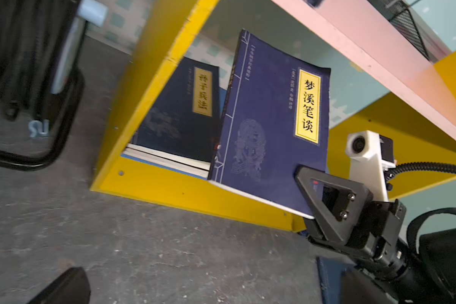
The up/down move of the end effector in its own frame that lines it up with the yellow label seen at 309,81 is 0.7 centimetres up.
To bring the tool in line with the yellow label seen at 309,81, nudge it right.
In the pointing direction, the distance still to close between the jaws and the yellow label seen at 309,81 is 23.9 centimetres.
The thin navy book seen at 177,130 lies roughly 26.2 centimetres from the fingertips.
